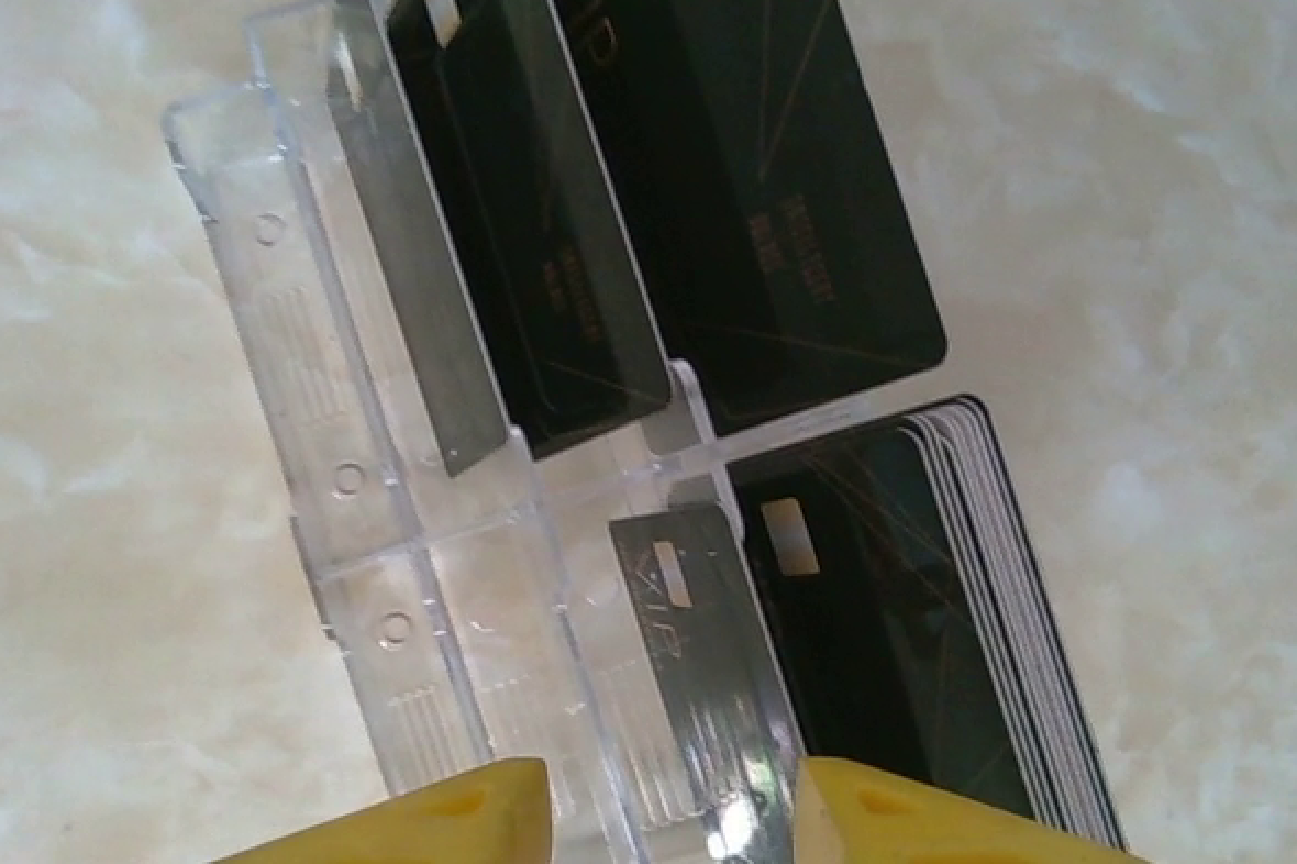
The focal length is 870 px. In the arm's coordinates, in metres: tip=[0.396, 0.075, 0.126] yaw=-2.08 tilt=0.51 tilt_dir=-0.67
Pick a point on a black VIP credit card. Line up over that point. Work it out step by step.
Black VIP credit card: pixel (708, 40)
Where the gripper would land: (625, 647)
Error right in the image ≈ 0.007 m
Error up in the image ≈ 0.096 m
Image right, in the arm's axes = (cos(yaw), sin(yaw)) = (cos(-2.08), sin(-2.08)) = (-0.487, -0.873)
Image up, in the arm's axes = (-sin(yaw), cos(yaw)) = (0.873, -0.487)
Move = error right * image right + error up * image up = 0.007 * (-0.487, -0.873) + 0.096 * (0.873, -0.487) = (0.080, -0.053) m
Goal = tip + move = (0.396, 0.075) + (0.080, -0.053) = (0.476, 0.022) m
Length of the move = sqrt(0.080^2 + (-0.053)^2) = 0.096 m
Lined up before the move (within 0.02 m)? 0.096 >= 0.02, so no
